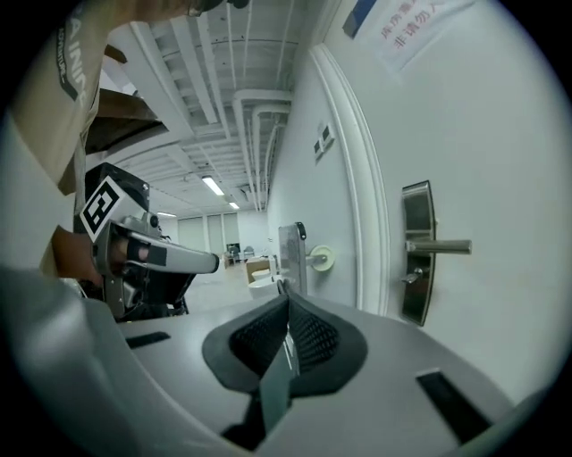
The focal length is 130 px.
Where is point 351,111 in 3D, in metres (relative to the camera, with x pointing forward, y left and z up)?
(0.354, -0.218, 0.408)

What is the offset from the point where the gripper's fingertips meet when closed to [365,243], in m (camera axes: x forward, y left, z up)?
(0.283, -0.250, 0.008)

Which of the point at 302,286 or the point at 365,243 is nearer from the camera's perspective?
the point at 365,243

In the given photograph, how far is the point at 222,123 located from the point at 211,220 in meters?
3.180

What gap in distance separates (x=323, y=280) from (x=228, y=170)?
9.278 ft

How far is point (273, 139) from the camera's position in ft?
4.841

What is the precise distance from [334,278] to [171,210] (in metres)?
4.665

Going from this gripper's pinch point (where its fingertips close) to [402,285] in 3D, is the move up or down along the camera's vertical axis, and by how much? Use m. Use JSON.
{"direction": "down", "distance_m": 0.095}

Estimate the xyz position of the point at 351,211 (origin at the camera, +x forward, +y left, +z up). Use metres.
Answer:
(0.473, -0.234, 0.066)

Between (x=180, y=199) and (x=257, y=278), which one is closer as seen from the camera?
(x=257, y=278)

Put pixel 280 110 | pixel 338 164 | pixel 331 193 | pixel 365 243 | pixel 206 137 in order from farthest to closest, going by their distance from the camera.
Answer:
1. pixel 206 137
2. pixel 280 110
3. pixel 331 193
4. pixel 338 164
5. pixel 365 243

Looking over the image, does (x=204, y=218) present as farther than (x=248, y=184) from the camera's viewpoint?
Yes

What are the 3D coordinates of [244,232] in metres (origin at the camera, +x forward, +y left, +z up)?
(3.900, 1.308, -0.111)

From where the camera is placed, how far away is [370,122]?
12.12 inches

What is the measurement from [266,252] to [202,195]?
8.077 ft

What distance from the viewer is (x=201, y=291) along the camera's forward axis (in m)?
2.827

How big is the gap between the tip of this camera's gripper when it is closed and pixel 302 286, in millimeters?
471

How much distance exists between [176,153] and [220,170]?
997 millimetres

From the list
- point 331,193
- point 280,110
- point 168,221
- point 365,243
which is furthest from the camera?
point 168,221

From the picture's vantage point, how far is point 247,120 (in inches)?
47.84

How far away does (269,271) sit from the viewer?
3.064 m

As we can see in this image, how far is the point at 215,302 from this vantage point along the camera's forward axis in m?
2.455

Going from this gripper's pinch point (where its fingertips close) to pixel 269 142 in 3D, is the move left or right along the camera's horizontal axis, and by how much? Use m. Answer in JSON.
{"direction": "left", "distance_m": 0.233}

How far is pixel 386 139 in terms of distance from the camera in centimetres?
27.5

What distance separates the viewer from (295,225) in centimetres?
56.5

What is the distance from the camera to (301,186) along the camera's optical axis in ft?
3.329

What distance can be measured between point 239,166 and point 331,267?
2676 mm
